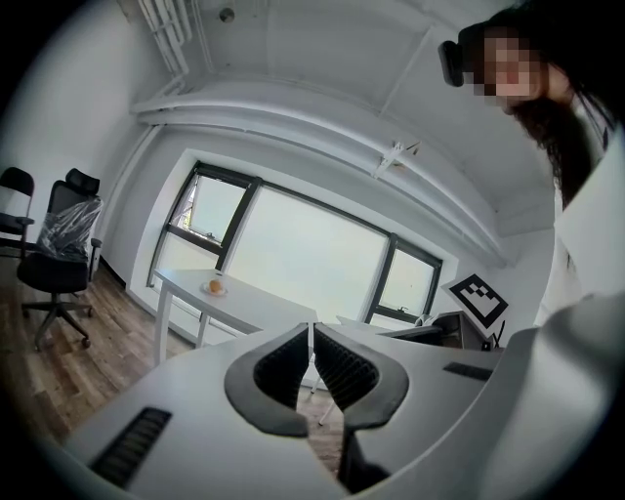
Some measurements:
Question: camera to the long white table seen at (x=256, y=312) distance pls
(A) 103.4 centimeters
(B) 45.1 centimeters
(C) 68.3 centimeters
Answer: (C)

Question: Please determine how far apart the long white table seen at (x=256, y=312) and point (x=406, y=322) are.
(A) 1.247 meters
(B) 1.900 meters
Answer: (B)

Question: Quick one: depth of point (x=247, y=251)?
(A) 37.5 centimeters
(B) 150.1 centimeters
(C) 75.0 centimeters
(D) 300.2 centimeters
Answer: (B)

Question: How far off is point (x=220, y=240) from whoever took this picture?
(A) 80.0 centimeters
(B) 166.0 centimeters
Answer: (B)

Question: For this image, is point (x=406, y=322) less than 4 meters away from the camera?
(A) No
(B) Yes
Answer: (B)

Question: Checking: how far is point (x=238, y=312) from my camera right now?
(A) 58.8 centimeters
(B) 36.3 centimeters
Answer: (A)

